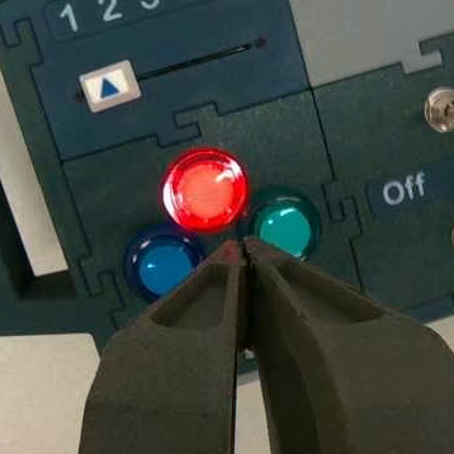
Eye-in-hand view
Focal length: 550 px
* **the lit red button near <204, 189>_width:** 1.3 inches.
